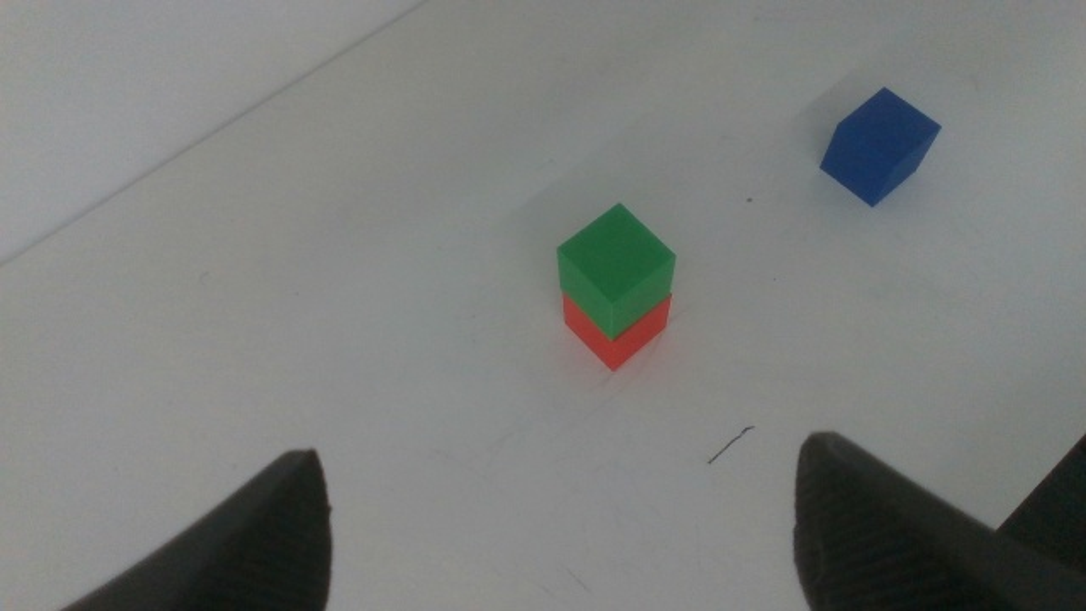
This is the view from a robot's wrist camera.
width of the blue cube at 884,136 in scene	5.9 cm
the green cube at 616,262 measured width	6.3 cm
